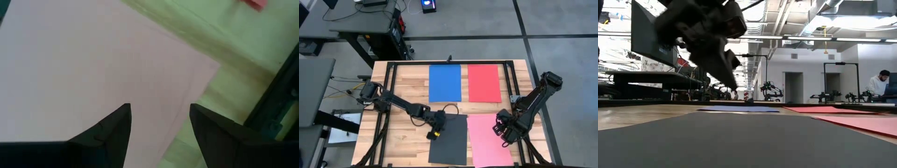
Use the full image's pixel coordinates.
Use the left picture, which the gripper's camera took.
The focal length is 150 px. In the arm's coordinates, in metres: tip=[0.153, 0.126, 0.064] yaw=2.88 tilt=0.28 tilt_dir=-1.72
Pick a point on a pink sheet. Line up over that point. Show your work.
Pink sheet: pixel (84, 70)
Where the gripper would land: (159, 93)
Offset right in the picture ~ -0.091 m
Offset up in the picture ~ 0.028 m
Picture right, in the arm's axes = (cos(yaw), sin(yaw)) = (cos(2.88), sin(2.88)) = (-0.966, 0.259)
Picture up, in the arm's axes = (-sin(yaw), cos(yaw)) = (-0.259, -0.966)
Move = offset right * picture right + offset up * picture up = -0.091 * (-0.966, 0.259) + 0.028 * (-0.259, -0.966) = (0.081, -0.051) m
Target = tip + move = (0.153, 0.126) + (0.081, -0.051) = (0.234, 0.075) m
Distance to move = sqrt(0.081**2 + (-0.051)**2) = 0.096 m
Lined up already (within 0.02 m)? 0.096 >= 0.02, so no
